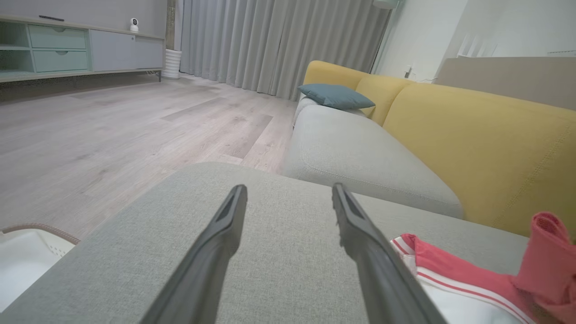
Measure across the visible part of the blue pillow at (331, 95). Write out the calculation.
Real size ≈ 65.0 cm
Edge pixels: (298, 88), (374, 105)
Size in the image = sqrt((374 - 298)^2 + (105 - 88)^2) = 78 px
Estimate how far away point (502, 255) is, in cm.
36.9
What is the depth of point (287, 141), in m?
1.790
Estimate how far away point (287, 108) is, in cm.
299.6
